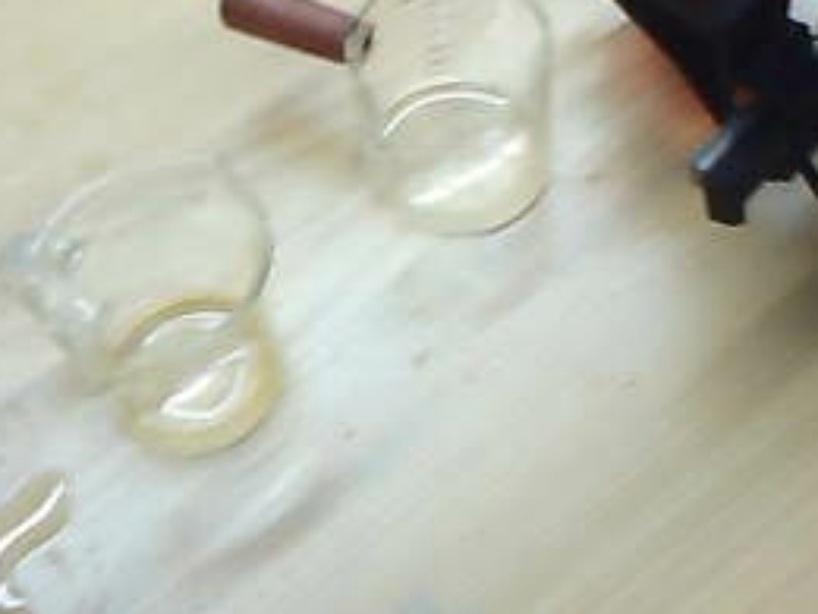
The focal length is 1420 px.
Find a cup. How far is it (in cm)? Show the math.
Position in the image: (146, 269)
Opposite edges: (79, 378), (266, 229)
Size in the image = √((266 - 79)² + (378 - 229)²) = 239 px
Actual size ≈ 6.8 cm
Depth = focal length · actual size / size in the image = 1420 · 6.8 / 239 = 40.4 cm
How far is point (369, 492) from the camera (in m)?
0.387
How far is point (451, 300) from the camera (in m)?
0.425
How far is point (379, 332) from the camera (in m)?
0.418
